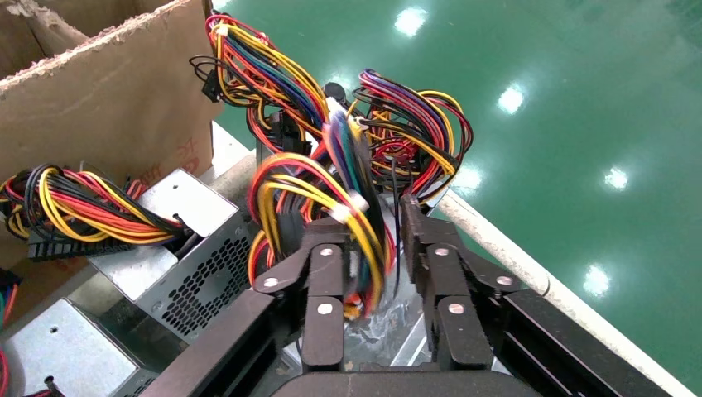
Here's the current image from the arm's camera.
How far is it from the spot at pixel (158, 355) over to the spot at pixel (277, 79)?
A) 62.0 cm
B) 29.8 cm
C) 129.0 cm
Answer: B) 29.8 cm
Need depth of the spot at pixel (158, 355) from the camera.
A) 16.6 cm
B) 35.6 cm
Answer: B) 35.6 cm
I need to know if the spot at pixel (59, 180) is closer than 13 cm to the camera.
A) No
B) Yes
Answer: A) No
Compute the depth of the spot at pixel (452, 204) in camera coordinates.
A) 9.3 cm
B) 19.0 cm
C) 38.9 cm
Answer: C) 38.9 cm
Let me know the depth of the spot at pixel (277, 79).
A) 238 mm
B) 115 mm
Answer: A) 238 mm
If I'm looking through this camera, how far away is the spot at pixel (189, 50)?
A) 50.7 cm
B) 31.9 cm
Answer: B) 31.9 cm
